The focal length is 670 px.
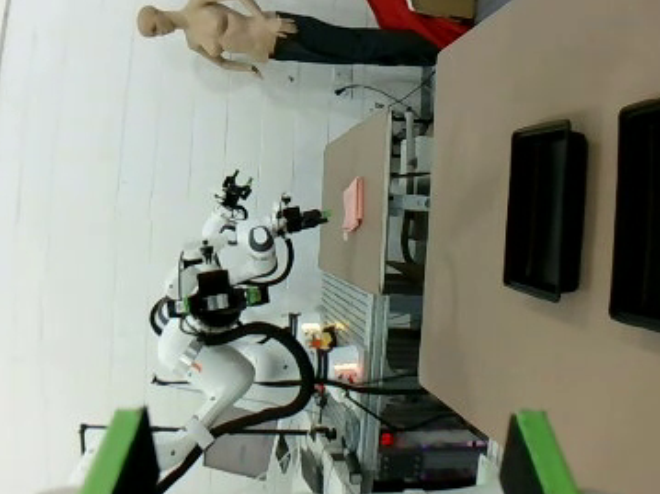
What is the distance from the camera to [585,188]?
2.149ft

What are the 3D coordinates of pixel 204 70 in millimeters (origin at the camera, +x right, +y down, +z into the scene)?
(-704, -995, 3577)

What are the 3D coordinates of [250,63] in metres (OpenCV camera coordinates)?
(-0.432, -1.006, 3.493)

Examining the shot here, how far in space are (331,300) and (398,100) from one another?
61.99 inches

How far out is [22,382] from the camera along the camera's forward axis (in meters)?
3.416

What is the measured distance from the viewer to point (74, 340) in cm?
347.4

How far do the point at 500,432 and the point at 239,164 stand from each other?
3009 millimetres

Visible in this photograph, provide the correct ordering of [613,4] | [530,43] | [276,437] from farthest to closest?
[276,437], [530,43], [613,4]

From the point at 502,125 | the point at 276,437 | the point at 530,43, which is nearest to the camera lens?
the point at 530,43

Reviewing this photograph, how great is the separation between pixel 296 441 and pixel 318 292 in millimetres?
921

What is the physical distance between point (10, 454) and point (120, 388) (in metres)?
0.811

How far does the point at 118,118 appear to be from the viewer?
3480 millimetres

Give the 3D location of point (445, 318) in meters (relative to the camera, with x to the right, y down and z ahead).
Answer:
(0.187, 0.116, 1.049)

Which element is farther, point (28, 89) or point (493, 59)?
point (28, 89)

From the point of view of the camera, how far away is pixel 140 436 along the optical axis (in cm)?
12.6

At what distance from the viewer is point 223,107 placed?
361.0 centimetres

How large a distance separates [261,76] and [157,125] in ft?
2.157

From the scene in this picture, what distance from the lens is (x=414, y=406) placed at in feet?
7.812

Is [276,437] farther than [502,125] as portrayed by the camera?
Yes

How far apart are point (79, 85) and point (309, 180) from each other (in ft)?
4.657

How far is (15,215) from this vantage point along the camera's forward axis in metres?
3.371

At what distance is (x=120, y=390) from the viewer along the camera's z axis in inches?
138.88

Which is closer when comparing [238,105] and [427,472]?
[427,472]
